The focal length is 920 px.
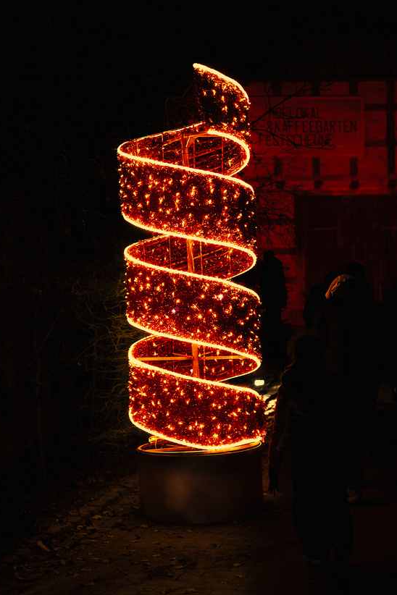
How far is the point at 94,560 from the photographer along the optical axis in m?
6.50

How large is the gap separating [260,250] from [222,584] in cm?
1364

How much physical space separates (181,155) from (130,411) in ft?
7.17

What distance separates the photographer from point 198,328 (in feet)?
23.2

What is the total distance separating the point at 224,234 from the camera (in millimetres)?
7106

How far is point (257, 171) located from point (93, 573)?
13.9 metres

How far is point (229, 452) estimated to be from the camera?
23.6 feet

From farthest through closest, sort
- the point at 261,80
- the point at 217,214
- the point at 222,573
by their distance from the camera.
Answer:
the point at 261,80 > the point at 217,214 > the point at 222,573

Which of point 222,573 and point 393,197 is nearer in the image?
point 222,573

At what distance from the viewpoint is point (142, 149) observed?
7.71m

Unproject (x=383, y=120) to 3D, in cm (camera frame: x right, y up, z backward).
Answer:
(396, 379, -1964)

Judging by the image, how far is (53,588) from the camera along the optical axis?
592 centimetres

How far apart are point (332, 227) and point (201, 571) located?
14336 millimetres

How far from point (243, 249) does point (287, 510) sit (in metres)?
2.17

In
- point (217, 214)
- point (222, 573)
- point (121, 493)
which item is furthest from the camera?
point (121, 493)

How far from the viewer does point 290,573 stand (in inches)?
232

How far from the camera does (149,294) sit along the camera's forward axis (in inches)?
285

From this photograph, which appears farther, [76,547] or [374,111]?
[374,111]

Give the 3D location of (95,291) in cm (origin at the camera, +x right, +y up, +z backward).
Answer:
(-95, 6, -850)

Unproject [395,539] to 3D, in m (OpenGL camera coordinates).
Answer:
(1.41, -1.73, -6.64)

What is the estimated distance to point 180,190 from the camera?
277 inches

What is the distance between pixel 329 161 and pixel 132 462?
11.4 m

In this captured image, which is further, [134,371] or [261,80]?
[261,80]
